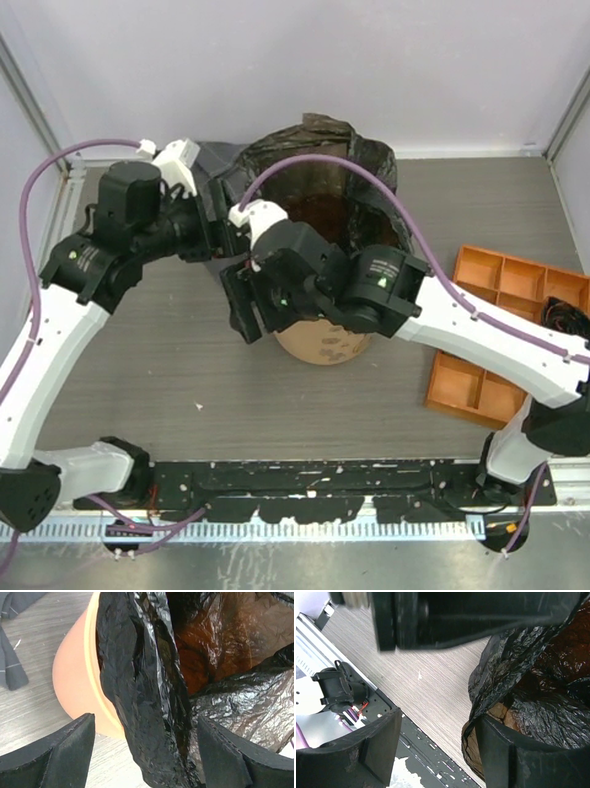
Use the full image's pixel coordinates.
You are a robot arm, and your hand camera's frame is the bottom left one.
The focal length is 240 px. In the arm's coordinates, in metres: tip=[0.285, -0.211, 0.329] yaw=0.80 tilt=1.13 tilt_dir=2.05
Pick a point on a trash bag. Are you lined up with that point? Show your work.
Trash bag: at (245, 655)
Where the gripper would land if lowered straight down: (46, 724)
Gap right in the picture ≈ 0.204 m
Gap up in the picture ≈ 0.092 m
Picture right, in the arm's axes = (cos(yaw), sin(yaw)) = (cos(0.80), sin(0.80)) = (0.697, 0.717)
Picture up, in the arm's axes = (-sin(yaw), cos(yaw)) = (-0.717, 0.697)
Move = gap right · picture right + gap up · picture up = 0.204 · (0.697, 0.717) + 0.092 · (-0.717, 0.697) = (0.076, 0.210) m
Goal = tip + move = (0.285, -0.211) + (0.076, 0.210) = (0.361, -0.001) m
Length of the move = √(0.076² + 0.210²) = 0.223 m
Lined up (within 0.02 m)? 0.223 ≥ 0.02, so no
